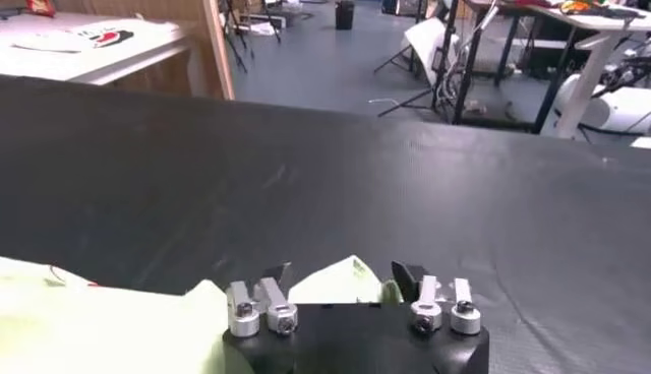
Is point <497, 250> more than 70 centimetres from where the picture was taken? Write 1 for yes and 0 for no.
0

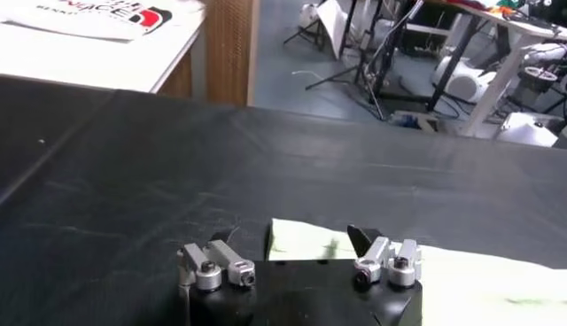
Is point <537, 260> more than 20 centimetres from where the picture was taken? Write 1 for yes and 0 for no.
1

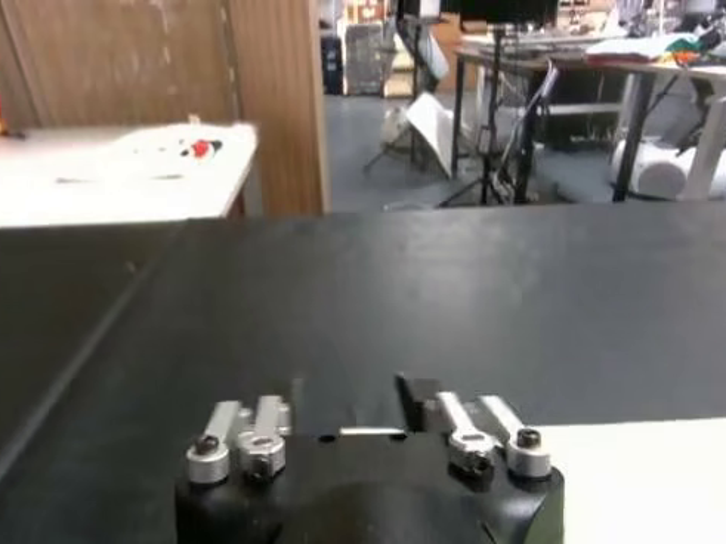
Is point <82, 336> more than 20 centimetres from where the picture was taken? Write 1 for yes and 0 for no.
1

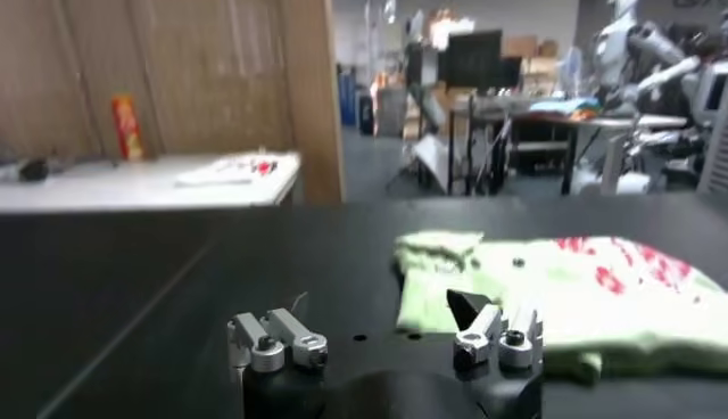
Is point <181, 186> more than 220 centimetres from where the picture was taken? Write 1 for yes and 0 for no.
0

